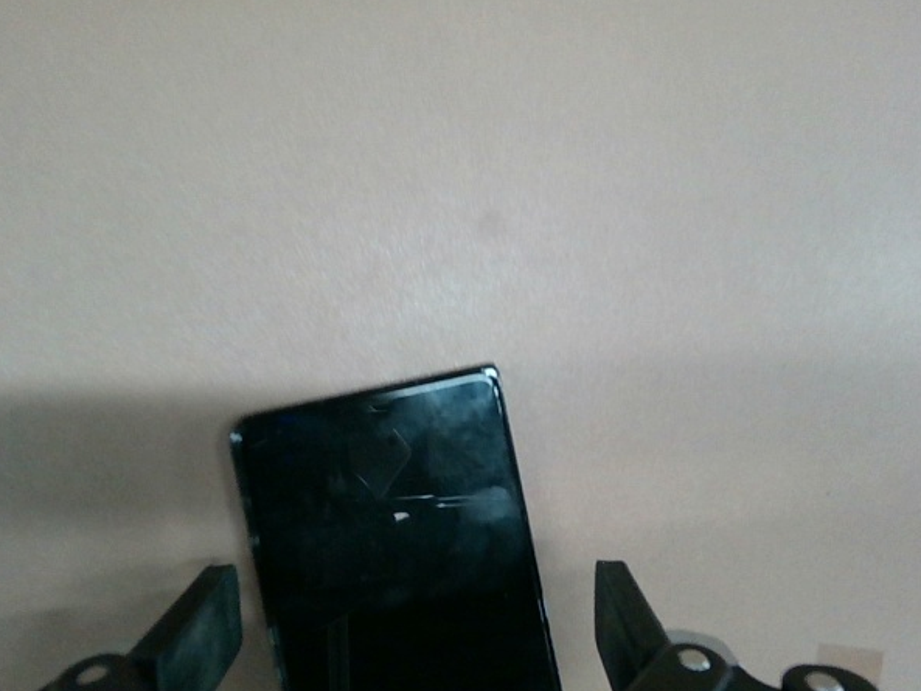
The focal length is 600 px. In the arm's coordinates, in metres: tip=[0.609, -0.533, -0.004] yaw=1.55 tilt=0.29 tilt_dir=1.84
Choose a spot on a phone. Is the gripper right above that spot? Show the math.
Phone: at (382, 494)
Going straight down, the gripper lands at: (420, 574)
Error right in the picture ~ -0.010 m
Error up in the picture ~ 0.022 m
Picture right, in the arm's axes = (cos(yaw), sin(yaw)) = (cos(1.55), sin(1.55)) = (0.021, 1.000)
Picture up, in the arm's axes = (-sin(yaw), cos(yaw)) = (-1.000, 0.021)
Move = error right * picture right + error up * picture up = -0.010 * (0.021, 1.000) + 0.022 * (-1.000, 0.021) = (-0.022, -0.010) m
New position = tip + move = (0.609, -0.533) + (-0.022, -0.010) = (0.587, -0.543) m
Length of the move = sqrt((-0.022)**2 + (-0.010)**2) = 0.024 m
Lined up (within 0.02 m)? 0.024 >= 0.02, so no
